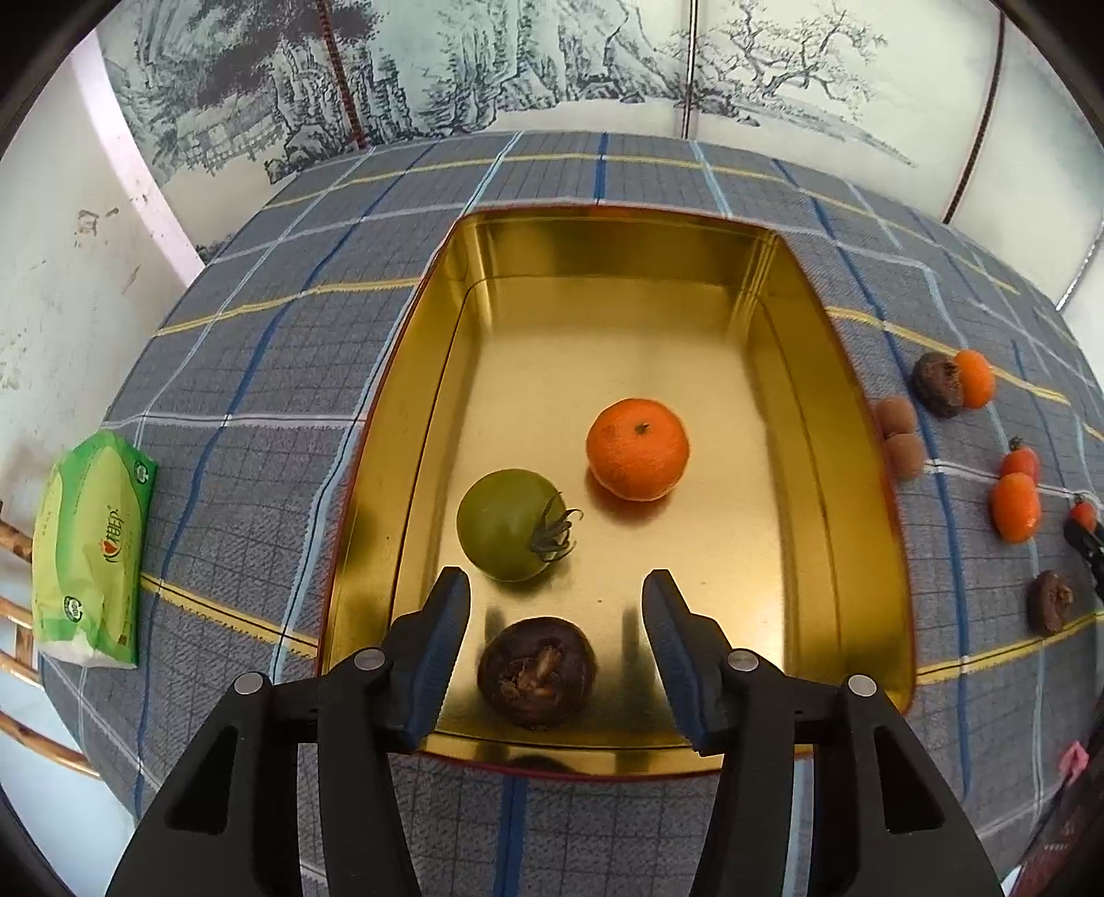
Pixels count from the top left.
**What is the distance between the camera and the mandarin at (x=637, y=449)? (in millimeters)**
In camera coordinates, the mandarin at (x=637, y=449) has a depth of 145 mm.

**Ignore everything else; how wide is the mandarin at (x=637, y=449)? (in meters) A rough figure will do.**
Width-wise, the mandarin at (x=637, y=449) comes in at 0.04 m.

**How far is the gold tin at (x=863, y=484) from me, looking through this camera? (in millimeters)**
In camera coordinates, the gold tin at (x=863, y=484) has a depth of 126 mm.

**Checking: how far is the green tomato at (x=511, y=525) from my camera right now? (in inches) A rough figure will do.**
The green tomato at (x=511, y=525) appears at a camera distance of 5 in.

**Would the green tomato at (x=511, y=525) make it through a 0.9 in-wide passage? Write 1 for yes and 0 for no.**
0

